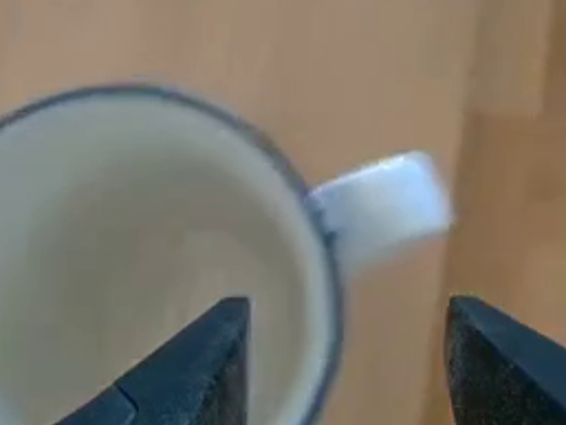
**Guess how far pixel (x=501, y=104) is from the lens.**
28.6 cm from the camera.

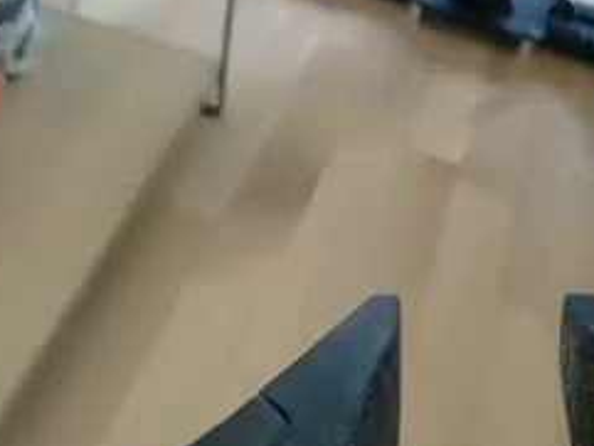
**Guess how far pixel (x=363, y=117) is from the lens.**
61.5 cm from the camera.

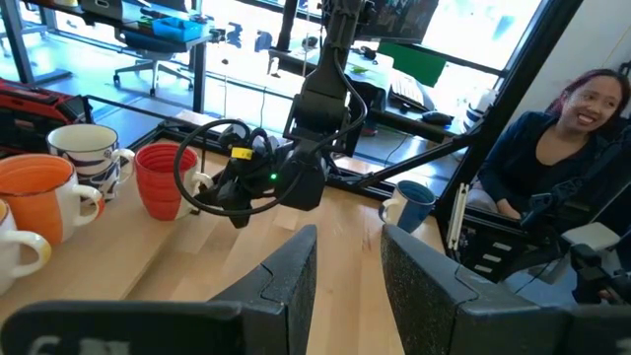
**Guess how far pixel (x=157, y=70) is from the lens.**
302.3 cm from the camera.

